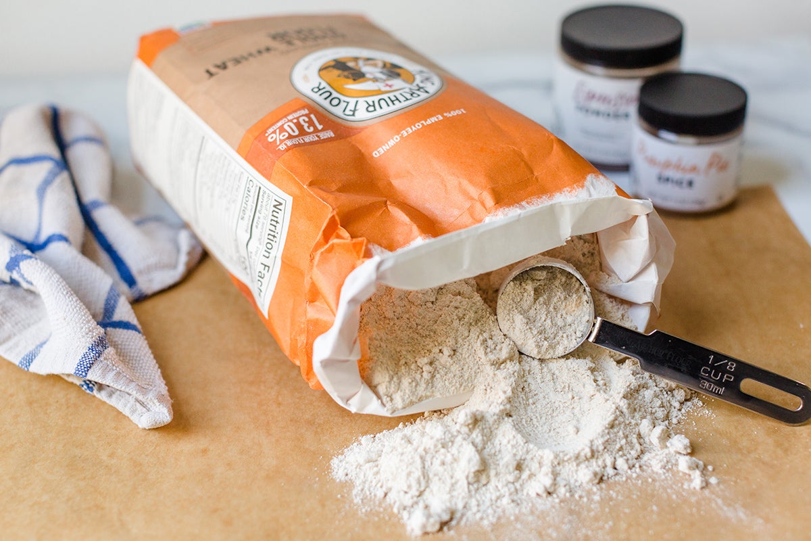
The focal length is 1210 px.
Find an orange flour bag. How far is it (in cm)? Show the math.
Location: (359, 182)
Edge pixels: (128, 109), (664, 271)
Span in pixels = √((664 − 128)² + (271 − 109)²) = 560 px
Physical span ≈ 24.5 cm
Depth = focal length × physical span ÷ span in pixels = 1210 × 24.5 ÷ 560 = 52.9 cm
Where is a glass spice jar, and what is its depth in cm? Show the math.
Location: (689, 140)
Edge pixels: (680, 210), (697, 74)
Span in pixels = √((697 − 680)² + (210 − 74)²) = 137 px
Physical span ≈ 7.0 cm
Depth = focal length × physical span ÷ span in pixels = 1210 × 7.0 ÷ 137 = 61.8 cm
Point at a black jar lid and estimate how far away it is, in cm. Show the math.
Location: (692, 104)
Edge pixels: (639, 99), (745, 108)
Span in pixels = √((745 − 639)² + (108 − 99)²) = 106 px
Physical span ≈ 5.4 cm
Depth = focal length × physical span ÷ span in pixels = 1210 × 5.4 ÷ 106 = 61.6 cm
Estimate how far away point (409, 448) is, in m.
0.493
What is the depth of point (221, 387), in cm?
55.1
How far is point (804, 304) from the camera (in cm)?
57.3
